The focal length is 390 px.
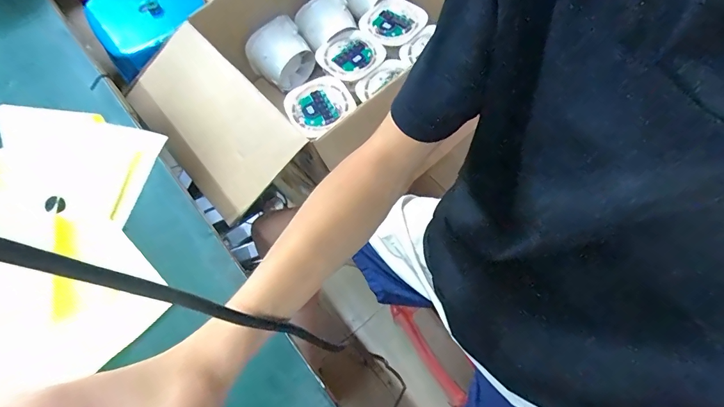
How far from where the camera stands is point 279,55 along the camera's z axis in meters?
0.899

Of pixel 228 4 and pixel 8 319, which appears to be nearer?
pixel 8 319

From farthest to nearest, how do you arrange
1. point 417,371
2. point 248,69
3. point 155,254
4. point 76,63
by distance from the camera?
point 248,69, point 417,371, point 76,63, point 155,254

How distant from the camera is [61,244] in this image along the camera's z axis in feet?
1.119

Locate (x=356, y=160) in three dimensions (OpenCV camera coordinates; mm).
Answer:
(-6, -39, 347)

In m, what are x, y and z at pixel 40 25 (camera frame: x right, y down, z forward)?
(-0.391, -0.216, 0.460)

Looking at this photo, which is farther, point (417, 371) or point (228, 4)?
point (417, 371)

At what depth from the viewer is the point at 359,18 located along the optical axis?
937 millimetres

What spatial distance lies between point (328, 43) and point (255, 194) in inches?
18.36

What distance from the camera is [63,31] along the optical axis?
18.48 inches

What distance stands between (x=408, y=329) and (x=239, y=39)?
749mm

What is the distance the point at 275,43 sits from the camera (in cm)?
91.1

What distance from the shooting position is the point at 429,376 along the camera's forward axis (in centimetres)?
84.9

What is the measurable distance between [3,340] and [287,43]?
0.769 m

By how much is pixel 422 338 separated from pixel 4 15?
2.970 feet

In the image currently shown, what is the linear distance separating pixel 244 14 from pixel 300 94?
0.638ft

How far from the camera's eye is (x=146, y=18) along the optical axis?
998 mm

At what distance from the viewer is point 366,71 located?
0.879 m

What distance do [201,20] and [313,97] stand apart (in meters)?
0.261

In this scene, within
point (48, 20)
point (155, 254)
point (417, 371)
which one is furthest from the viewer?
point (417, 371)

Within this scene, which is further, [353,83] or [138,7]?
[138,7]

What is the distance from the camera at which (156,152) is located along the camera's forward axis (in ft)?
1.298

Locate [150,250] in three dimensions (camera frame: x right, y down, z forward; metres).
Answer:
(-0.199, 0.044, 0.358)
